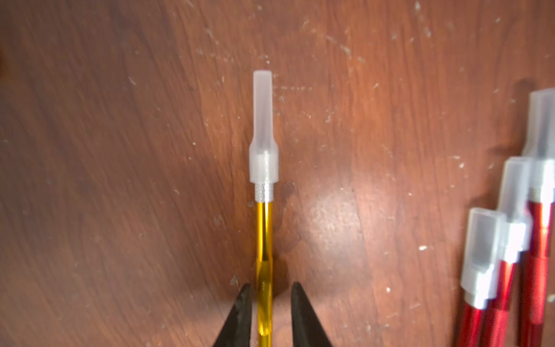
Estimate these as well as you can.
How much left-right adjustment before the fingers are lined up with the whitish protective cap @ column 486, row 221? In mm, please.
103mm to the right.
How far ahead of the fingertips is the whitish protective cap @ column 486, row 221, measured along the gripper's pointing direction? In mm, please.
Approx. 13mm.
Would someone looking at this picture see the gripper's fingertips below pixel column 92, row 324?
No.
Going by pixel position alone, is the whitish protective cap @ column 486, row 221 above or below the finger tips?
Above.
